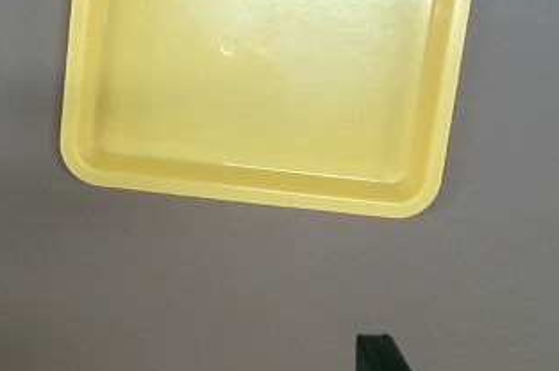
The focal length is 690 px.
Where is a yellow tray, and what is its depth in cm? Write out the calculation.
Pixel: (266, 49)
Endpoints: (69, 25), (460, 71)
Span in the image = √((460 − 69)² + (71 − 25)²) = 394 px
True span ≈ 33.3 cm
Distance = focal length × true span ÷ span in the image = 690 × 33.3 ÷ 394 = 58.3 cm
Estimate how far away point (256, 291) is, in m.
0.64
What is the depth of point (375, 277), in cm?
63.5
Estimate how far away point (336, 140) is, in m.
0.62
